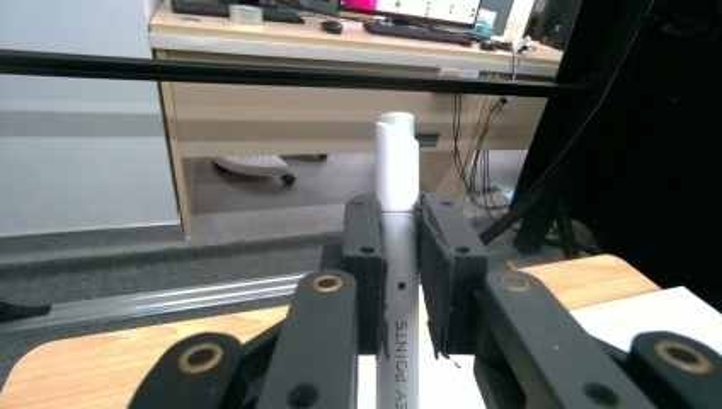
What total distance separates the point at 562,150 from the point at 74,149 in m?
1.60

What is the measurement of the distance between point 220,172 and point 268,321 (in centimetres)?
154.5

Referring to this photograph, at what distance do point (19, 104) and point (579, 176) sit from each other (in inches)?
71.88

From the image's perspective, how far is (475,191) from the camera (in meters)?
1.84

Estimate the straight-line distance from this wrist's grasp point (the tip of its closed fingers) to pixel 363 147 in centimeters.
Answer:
135.9

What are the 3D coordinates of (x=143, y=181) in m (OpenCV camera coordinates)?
(-0.722, -0.077, 1.221)

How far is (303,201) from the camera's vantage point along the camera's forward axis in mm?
1702

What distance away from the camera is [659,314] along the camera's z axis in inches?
18.74

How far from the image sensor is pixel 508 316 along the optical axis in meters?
0.06

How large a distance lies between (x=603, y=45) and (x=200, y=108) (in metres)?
1.32

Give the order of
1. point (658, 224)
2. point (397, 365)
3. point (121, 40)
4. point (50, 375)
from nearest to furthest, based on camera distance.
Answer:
point (397, 365) → point (50, 375) → point (121, 40) → point (658, 224)

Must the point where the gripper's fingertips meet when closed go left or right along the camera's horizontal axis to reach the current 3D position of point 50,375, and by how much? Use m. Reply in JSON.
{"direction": "left", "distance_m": 0.287}

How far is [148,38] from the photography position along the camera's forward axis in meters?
0.99

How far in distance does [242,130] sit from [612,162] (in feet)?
4.46

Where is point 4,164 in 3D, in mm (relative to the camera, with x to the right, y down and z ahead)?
(-1032, -117, 1062)

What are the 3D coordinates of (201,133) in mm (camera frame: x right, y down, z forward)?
(-529, -236, 1223)

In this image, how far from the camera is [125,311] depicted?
109.9cm

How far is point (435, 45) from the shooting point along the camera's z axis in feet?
4.51

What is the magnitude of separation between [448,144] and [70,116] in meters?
1.31

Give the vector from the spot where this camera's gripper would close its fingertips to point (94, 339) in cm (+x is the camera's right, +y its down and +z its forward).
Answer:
(-27.2, 12.6, 24.8)

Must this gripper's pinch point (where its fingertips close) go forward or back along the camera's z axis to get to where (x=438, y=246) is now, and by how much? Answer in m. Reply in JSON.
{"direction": "back", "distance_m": 0.032}

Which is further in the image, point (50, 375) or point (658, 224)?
point (658, 224)

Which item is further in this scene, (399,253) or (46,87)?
(46,87)

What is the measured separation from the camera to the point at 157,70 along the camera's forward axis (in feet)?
2.60

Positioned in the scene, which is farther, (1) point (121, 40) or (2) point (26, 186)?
(2) point (26, 186)

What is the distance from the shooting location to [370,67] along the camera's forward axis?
1.25 meters

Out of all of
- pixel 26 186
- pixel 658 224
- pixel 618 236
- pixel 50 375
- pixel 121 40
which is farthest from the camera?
pixel 618 236
